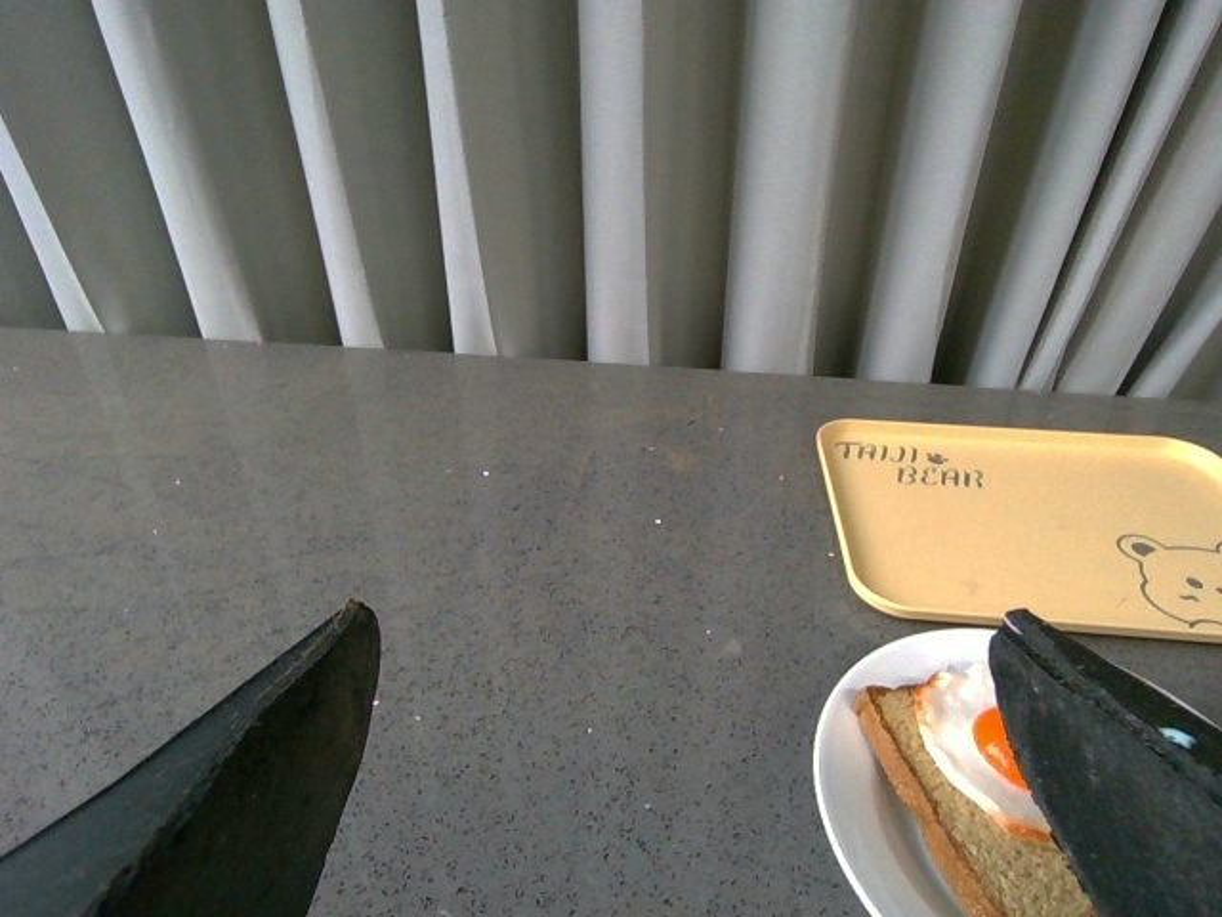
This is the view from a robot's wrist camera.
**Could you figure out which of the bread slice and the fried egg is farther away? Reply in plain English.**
Of the bread slice and the fried egg, the camera is farther from the fried egg.

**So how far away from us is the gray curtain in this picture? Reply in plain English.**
The distance from the camera to the gray curtain comes out to 62.1 cm.

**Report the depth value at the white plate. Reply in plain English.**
In this image, the depth of the white plate is roughly 30.4 cm.

